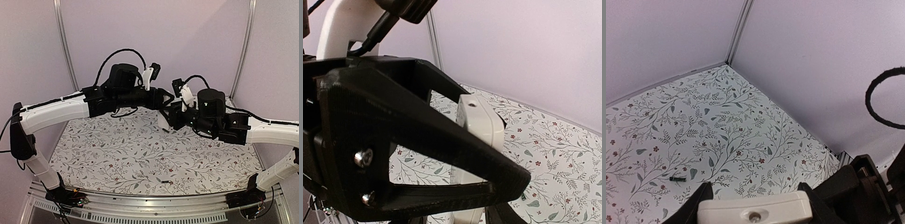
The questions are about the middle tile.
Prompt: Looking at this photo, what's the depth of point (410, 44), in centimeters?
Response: 70.8 centimeters

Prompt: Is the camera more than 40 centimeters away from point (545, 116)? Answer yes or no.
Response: yes

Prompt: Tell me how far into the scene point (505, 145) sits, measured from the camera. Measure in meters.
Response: 0.472 meters

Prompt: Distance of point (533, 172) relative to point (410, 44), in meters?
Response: 0.728 meters

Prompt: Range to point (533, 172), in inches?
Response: 15.0 inches

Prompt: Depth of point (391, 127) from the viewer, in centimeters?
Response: 4.4 centimeters

